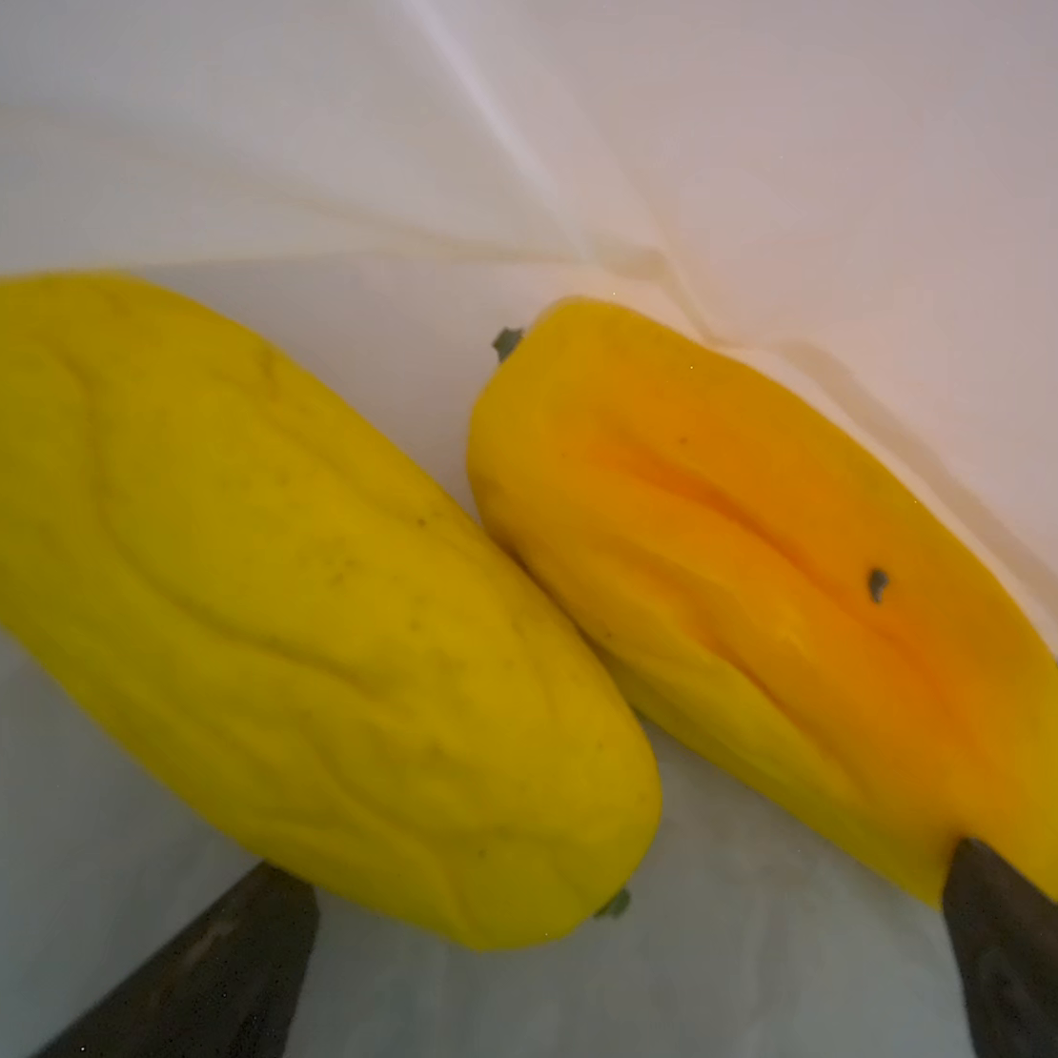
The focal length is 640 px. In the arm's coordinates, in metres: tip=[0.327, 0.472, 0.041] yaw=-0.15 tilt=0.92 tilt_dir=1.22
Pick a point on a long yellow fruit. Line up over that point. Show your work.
Long yellow fruit: pixel (228, 563)
Going straight down, the gripper lands at: (616, 878)
Error right in the picture ≈ -0.054 m
Error up in the picture ≈ 0.033 m
Picture right, in the arm's axes = (cos(yaw), sin(yaw)) = (cos(-0.15), sin(-0.15)) = (0.989, -0.149)
Picture up, in the arm's axes = (-sin(yaw), cos(yaw)) = (0.149, 0.989)
Move = error right * picture right + error up * picture up = -0.054 * (0.989, -0.149) + 0.033 * (0.149, 0.989) = (-0.048, 0.041) m
New position = tip + move = (0.327, 0.472) + (-0.048, 0.041) = (0.279, 0.513) m
Distance to move = sqrt((-0.048)^2 + 0.041^2) = 0.063 m
Lined up already (within 0.02 m)? 0.063 >= 0.02, so no
